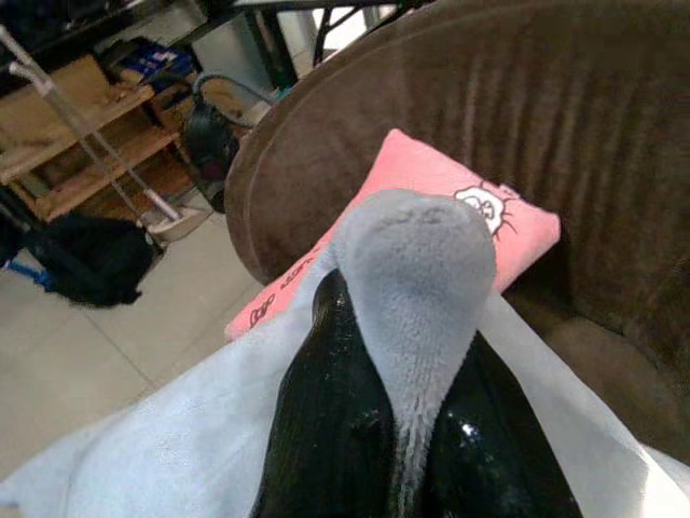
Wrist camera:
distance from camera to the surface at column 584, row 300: 22.4 inches
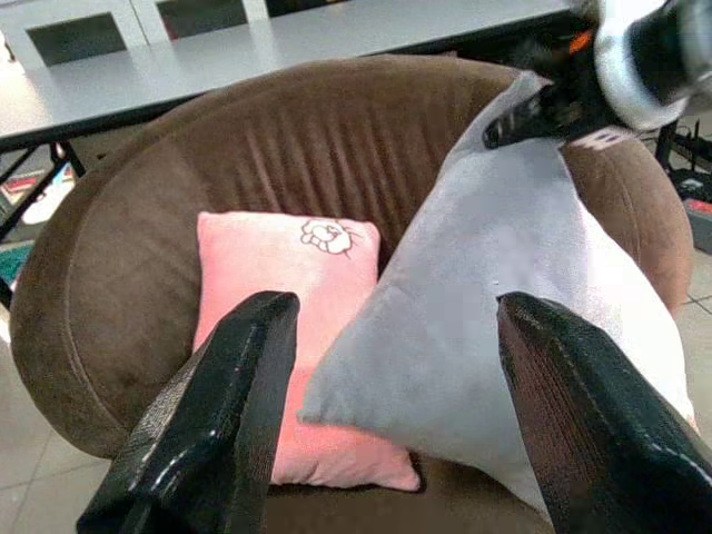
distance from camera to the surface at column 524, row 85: 12.4 inches
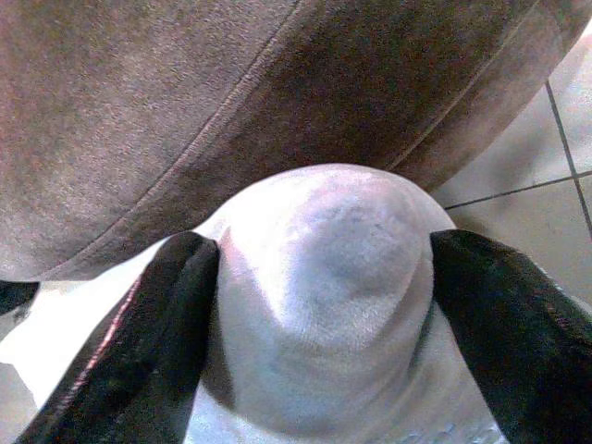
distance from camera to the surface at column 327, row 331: 2.9 inches
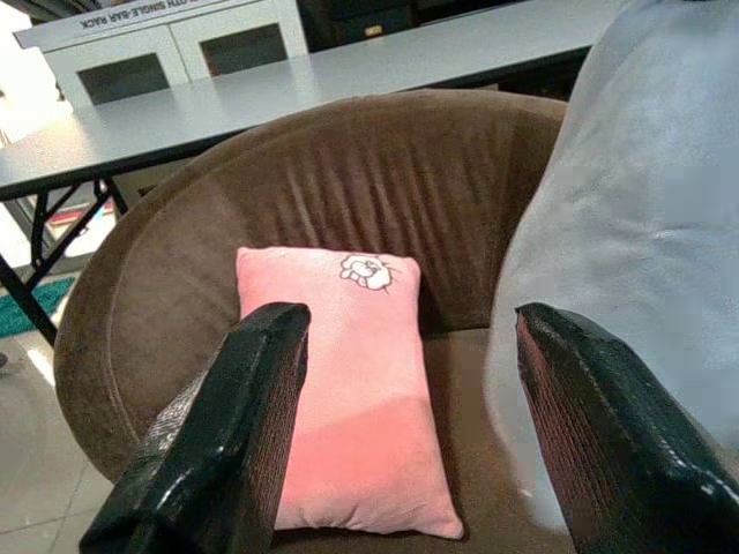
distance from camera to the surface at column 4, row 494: 47.0 inches
